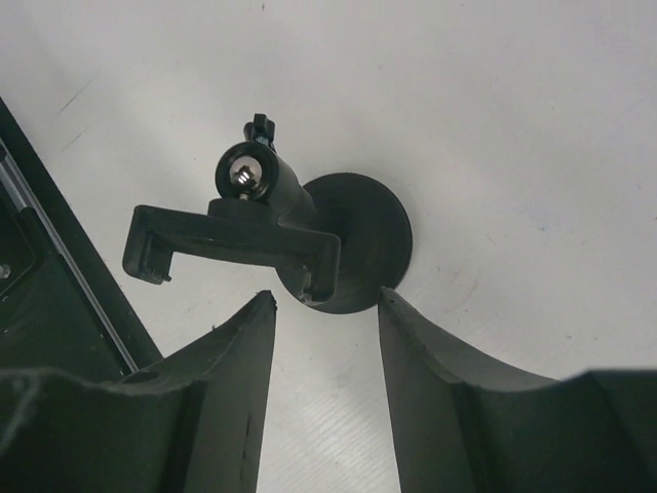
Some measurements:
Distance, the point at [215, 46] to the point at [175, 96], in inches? 2.4
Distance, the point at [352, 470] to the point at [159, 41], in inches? 17.0
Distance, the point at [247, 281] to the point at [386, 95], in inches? 7.7
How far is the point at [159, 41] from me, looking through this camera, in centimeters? 40.0
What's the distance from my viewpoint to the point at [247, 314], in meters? 0.117
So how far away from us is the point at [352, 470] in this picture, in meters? 0.295
